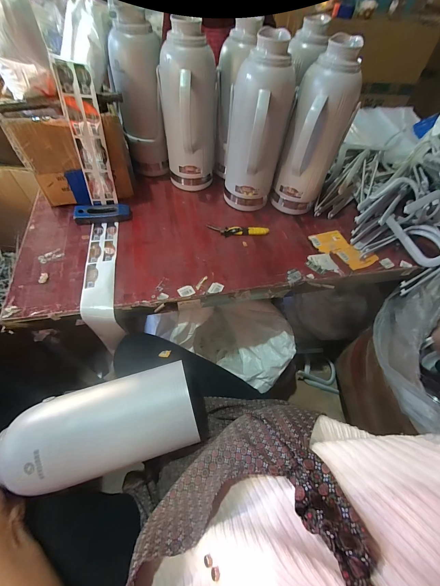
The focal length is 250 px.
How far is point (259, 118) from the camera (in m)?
0.552
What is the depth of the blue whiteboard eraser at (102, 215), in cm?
66.2
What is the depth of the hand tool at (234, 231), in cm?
66.9
